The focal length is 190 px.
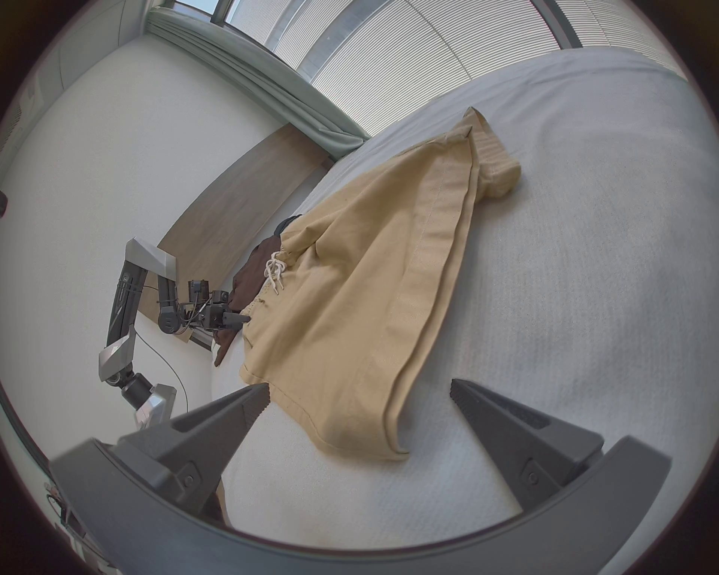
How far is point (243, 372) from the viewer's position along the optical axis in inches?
7.46

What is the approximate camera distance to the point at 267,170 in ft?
3.308

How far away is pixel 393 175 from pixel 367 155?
561mm

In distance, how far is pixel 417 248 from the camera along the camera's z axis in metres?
0.106

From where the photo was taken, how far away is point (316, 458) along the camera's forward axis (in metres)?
0.101

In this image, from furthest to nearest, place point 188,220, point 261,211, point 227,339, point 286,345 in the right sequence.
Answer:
point 261,211 > point 188,220 > point 227,339 > point 286,345

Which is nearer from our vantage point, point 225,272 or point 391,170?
point 391,170

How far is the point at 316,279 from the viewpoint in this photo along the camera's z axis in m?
0.209

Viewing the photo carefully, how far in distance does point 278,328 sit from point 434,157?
22.1cm

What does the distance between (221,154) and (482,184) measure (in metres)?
1.373

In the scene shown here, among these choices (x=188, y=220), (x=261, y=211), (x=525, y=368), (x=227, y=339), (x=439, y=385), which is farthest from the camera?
(x=261, y=211)

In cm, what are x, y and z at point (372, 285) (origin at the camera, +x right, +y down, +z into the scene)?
(1.1, -0.3, 14.7)

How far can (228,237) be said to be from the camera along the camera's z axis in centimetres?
88.8

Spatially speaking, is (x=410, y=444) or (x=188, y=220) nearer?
(x=410, y=444)

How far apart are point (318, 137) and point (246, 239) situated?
0.801 m

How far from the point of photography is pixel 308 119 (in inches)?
38.07

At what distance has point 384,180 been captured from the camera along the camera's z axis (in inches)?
6.29

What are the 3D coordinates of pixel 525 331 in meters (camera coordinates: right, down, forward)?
(0.073, 0.019, 0.067)

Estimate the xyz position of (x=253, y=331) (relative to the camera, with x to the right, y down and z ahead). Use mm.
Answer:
(-178, 73, 301)

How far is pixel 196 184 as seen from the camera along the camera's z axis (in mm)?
789

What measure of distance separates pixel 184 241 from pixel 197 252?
96 millimetres

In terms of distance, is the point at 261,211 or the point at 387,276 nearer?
the point at 387,276

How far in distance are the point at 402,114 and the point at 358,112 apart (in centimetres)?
27.3
